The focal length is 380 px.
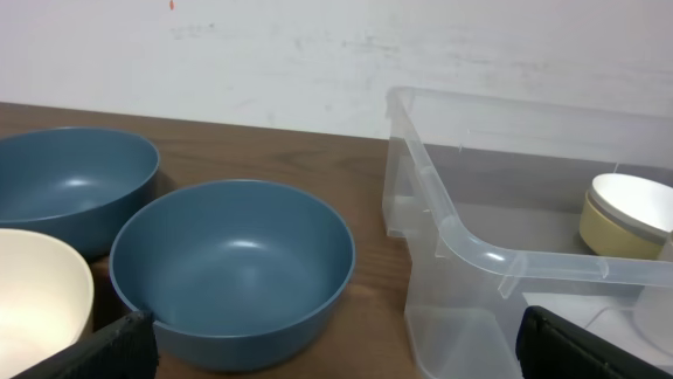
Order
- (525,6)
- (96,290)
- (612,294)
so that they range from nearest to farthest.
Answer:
(612,294)
(96,290)
(525,6)

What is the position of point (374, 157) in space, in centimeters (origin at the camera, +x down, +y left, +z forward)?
(-4.7, -5.5, 56.3)

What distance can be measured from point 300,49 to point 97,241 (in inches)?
14.69

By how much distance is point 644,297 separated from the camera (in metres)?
0.194

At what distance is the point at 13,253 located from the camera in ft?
0.815

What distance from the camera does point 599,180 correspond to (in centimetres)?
42.1

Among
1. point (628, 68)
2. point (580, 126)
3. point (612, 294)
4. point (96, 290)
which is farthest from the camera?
point (628, 68)

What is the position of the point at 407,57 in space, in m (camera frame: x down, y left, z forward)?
(-0.190, -0.102, 0.554)

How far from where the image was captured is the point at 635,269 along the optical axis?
0.187 meters

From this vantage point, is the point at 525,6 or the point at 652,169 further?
the point at 525,6

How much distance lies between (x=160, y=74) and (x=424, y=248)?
1.626ft

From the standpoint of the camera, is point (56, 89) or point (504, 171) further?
point (56, 89)

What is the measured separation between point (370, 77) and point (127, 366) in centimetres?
53.7

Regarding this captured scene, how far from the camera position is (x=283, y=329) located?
0.692 feet

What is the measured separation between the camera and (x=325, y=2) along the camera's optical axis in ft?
1.689

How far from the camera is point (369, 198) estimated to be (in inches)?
18.27

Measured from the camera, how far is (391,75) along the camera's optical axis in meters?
0.566

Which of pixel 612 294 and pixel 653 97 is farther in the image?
pixel 653 97

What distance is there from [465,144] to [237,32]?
34.7 cm

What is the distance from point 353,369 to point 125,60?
53.2 centimetres

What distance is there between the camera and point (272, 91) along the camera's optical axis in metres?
0.577

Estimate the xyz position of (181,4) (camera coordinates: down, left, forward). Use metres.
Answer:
(-0.252, 0.211, 0.513)

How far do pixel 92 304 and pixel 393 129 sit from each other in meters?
0.261
